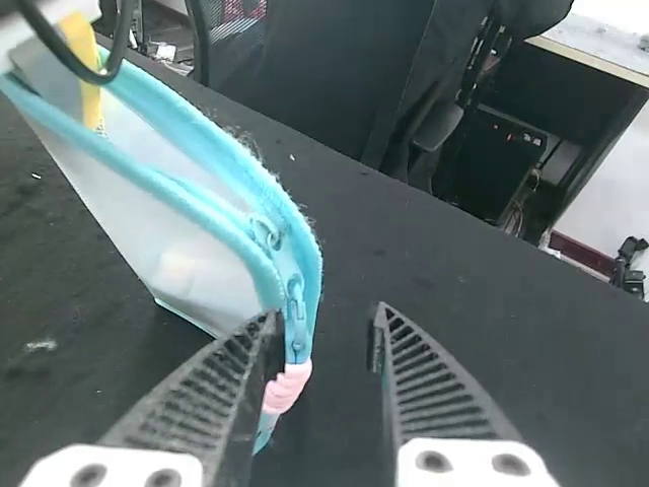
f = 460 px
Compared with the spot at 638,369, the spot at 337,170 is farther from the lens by 12.1 cm.
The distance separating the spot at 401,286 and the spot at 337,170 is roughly 15.4 cm.
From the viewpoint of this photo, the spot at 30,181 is 38.2 cm away.
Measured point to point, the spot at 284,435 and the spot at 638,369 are 27.2 cm apart.
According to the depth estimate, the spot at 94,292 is 31.6 cm from the camera.
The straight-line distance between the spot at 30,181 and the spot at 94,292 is 13.7 cm.
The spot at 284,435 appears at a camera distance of 27.1 cm.
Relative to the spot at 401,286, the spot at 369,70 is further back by 27.2 cm.
